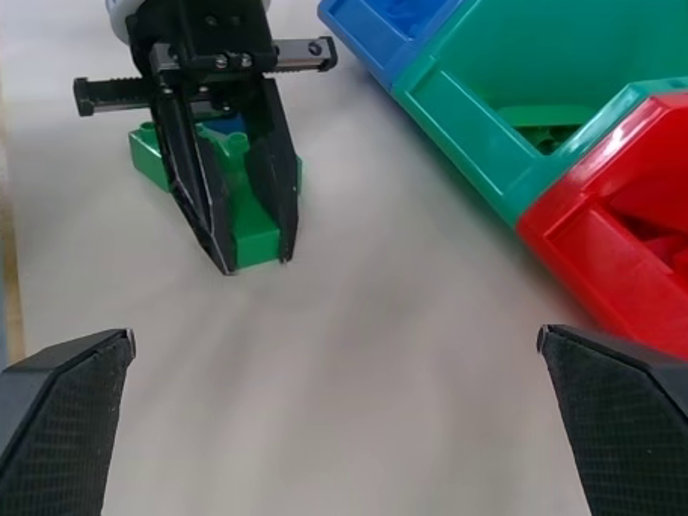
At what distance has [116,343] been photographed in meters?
0.089

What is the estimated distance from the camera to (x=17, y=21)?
1.335 feet

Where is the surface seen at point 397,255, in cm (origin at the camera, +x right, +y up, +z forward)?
(2.3, 0.1, 25.9)

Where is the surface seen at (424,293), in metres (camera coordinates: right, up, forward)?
(0.032, -0.014, 0.243)

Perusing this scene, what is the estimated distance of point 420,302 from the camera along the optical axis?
0.783 feet

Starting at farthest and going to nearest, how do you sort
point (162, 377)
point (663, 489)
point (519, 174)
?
point (519, 174) → point (162, 377) → point (663, 489)

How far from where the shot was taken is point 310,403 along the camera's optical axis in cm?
19.8

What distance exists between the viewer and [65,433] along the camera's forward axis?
0.070 metres

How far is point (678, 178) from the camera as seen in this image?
227mm

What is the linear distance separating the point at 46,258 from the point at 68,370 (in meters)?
0.183

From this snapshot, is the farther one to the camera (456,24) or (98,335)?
(456,24)

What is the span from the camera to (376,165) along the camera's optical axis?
310 millimetres

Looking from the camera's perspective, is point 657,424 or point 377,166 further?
point 377,166

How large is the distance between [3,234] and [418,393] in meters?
0.181

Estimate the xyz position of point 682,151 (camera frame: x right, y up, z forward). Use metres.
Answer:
(0.127, 0.040, 0.232)

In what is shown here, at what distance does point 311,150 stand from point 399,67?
0.201 feet

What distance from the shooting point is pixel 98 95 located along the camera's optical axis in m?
0.251

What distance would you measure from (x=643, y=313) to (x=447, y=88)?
144 millimetres

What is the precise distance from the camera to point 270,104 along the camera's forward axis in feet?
0.847

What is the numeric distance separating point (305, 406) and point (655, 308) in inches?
4.71

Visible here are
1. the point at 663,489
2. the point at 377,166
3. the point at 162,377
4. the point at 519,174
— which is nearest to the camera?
the point at 663,489

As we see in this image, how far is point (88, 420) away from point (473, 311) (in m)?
0.181

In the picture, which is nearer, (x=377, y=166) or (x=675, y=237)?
(x=675, y=237)
